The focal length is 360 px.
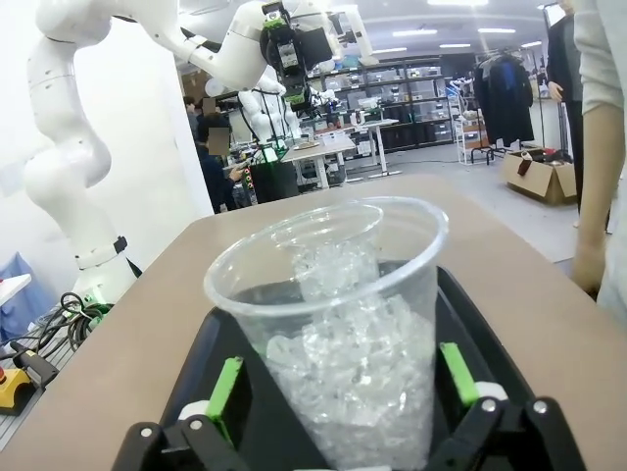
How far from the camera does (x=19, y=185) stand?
1.738 meters

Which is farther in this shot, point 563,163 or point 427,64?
point 427,64

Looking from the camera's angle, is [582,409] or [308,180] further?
[308,180]

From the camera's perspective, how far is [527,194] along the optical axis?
2954 millimetres

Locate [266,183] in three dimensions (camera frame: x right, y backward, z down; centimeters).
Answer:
(-33.1, -299.0, -54.5)

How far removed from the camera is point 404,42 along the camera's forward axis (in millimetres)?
5000

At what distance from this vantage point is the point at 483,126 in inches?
165.81

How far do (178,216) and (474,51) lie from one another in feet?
18.568

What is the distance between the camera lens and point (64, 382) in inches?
13.18

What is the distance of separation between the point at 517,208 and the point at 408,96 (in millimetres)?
3321

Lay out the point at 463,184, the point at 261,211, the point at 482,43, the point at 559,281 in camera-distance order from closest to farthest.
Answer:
the point at 559,281, the point at 261,211, the point at 463,184, the point at 482,43

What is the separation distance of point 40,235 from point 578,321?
253.3 cm

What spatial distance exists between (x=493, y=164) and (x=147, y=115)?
162.24 inches

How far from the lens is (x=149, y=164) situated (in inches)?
65.85

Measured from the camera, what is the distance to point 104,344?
0.404 meters

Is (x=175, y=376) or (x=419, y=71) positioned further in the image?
(x=419, y=71)

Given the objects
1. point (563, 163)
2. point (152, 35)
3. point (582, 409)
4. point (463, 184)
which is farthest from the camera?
point (463, 184)

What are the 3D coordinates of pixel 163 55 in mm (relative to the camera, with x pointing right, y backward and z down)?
(-728, -1542, -976)

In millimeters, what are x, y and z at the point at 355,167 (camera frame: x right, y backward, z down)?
(716, -5074, -1161)

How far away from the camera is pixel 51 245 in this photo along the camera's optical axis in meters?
1.890

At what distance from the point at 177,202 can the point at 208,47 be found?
49.61 inches

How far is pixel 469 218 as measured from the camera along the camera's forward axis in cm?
49.3

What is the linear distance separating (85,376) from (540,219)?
299.7cm
